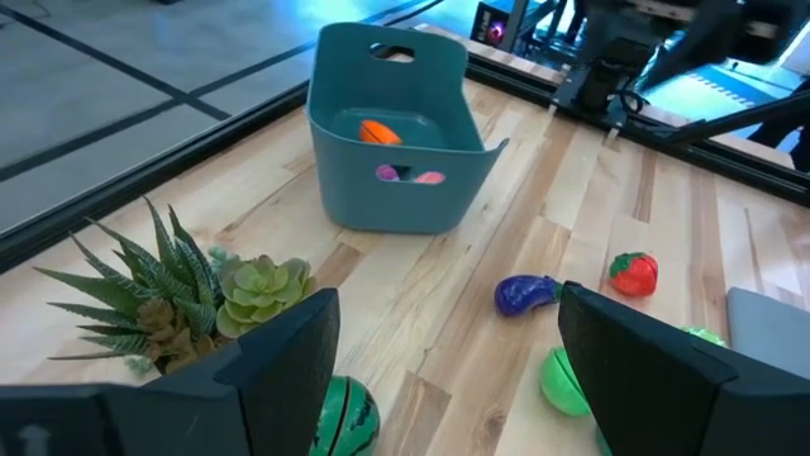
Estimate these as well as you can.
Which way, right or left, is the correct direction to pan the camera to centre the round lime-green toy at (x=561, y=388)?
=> Right.
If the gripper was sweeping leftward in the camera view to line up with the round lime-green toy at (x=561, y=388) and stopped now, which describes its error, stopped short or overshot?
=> Overshot.
